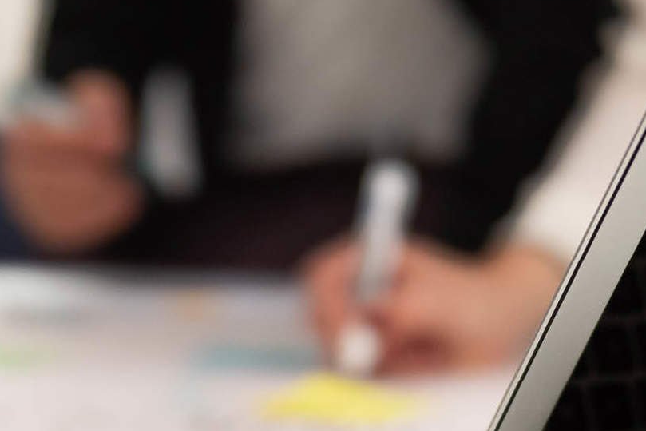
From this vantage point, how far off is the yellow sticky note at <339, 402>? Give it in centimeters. ~93.5 cm
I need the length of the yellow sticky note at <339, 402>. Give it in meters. ~0.087 m
